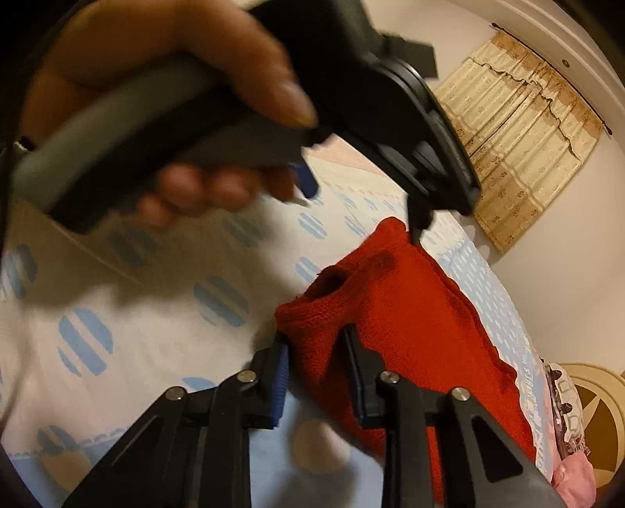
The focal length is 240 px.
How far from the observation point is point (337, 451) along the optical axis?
0.091 metres

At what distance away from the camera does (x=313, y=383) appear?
10.0cm

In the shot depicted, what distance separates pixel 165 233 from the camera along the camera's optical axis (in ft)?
0.358

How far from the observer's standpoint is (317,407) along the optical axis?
0.102m

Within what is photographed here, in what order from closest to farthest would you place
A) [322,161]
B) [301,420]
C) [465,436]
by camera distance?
[465,436] → [301,420] → [322,161]

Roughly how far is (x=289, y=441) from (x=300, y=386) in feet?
0.094

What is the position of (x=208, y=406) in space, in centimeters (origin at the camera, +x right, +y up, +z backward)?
(-3.5, -4.5, -6.2)

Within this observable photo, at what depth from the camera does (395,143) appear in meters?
0.091

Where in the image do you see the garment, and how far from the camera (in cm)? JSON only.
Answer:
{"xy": [410, 312], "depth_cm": 17.6}

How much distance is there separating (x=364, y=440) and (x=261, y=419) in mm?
70

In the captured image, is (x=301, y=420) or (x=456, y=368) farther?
(x=456, y=368)

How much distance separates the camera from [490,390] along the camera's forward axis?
7.44 inches

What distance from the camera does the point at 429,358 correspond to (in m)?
0.156

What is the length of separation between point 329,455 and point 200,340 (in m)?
0.080

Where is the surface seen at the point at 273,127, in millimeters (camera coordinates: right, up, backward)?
(-18, 60, -88)

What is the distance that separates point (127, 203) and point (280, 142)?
69 millimetres

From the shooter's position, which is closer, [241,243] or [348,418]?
[348,418]

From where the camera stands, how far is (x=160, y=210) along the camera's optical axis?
2.98 inches
